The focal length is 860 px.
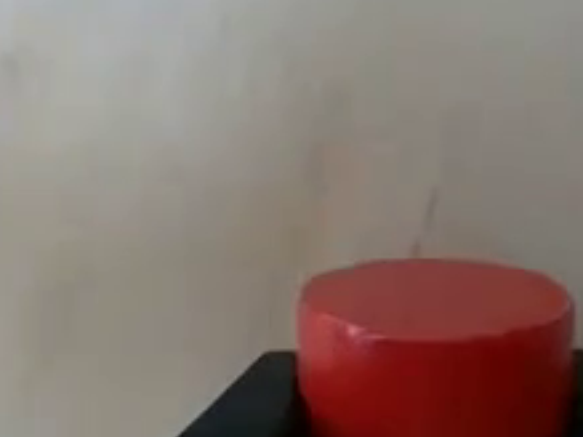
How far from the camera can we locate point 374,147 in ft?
0.392

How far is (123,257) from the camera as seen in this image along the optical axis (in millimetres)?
123

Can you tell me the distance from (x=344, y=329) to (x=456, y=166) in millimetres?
44

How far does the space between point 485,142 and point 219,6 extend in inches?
1.60

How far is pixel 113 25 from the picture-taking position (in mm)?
117

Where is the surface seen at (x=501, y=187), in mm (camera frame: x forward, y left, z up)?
(120, -29, 4)

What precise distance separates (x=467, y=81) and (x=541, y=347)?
47 mm

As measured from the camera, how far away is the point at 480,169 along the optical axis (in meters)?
0.120

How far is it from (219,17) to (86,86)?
0.020 meters

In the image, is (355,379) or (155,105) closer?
(355,379)

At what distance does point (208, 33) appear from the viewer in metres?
0.117

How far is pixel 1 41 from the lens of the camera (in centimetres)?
11.8

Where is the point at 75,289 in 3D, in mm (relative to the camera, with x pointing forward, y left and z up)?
(124, 31, -10)

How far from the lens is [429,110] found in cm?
11.8

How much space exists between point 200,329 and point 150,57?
3.9 centimetres

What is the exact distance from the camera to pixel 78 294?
0.125m

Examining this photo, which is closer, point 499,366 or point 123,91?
point 499,366

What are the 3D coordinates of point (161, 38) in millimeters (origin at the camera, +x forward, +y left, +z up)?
(117, 17, 24)

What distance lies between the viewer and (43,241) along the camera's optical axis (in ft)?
0.404
